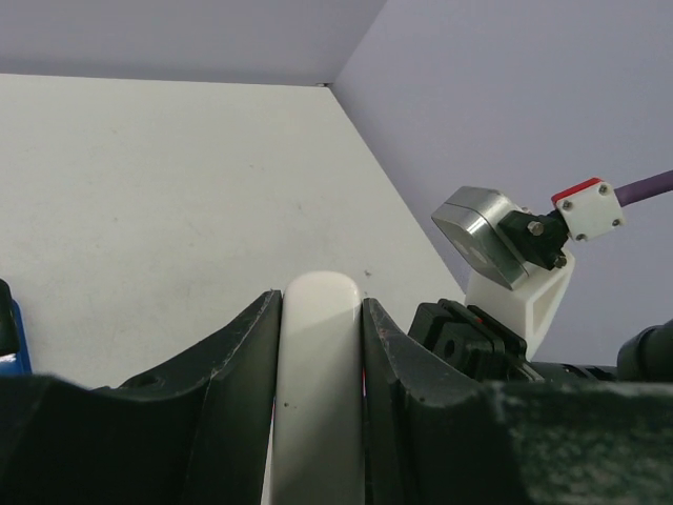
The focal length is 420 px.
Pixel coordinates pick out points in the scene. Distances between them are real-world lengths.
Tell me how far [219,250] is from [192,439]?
45.9 cm

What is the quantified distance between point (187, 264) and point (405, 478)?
447 mm

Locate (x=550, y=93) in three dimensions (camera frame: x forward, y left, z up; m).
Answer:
(0.586, -0.310, 0.235)

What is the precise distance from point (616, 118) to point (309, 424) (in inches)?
24.16

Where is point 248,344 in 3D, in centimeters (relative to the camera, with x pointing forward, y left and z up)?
(9.7, 2.0, -2.1)

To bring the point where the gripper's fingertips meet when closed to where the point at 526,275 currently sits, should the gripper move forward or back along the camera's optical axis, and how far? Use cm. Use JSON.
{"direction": "forward", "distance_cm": 2.7}

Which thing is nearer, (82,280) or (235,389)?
(235,389)

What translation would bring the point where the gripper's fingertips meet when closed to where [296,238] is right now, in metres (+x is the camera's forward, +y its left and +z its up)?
(0.429, 0.048, 0.043)

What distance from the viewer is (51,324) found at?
373 millimetres

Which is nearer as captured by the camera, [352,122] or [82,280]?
[82,280]

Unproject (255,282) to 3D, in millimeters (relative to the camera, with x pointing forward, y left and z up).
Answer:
(509, 97, -31)

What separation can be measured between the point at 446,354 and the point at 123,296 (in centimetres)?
35.5

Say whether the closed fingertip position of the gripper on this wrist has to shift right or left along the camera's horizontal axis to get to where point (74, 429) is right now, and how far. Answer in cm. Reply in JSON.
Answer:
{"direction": "left", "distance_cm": 2.0}

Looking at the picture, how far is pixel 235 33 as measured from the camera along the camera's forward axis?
60.8 cm

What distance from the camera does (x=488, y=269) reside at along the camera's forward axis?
0.188 metres

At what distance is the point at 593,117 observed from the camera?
55.8 centimetres

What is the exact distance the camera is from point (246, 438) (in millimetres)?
97

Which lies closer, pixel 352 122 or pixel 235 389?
pixel 235 389

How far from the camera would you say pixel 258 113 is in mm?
670

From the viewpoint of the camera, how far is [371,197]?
0.715 metres

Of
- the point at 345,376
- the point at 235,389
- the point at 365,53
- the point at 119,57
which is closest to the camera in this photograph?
the point at 235,389

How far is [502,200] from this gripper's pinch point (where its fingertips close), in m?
0.089

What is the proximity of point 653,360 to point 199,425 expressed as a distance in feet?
0.619

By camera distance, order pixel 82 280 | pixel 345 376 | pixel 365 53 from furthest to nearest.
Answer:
pixel 365 53
pixel 82 280
pixel 345 376

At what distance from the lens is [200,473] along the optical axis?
0.219 ft

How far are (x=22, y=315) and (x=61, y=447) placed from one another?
415mm

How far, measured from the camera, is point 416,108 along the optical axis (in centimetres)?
73.6
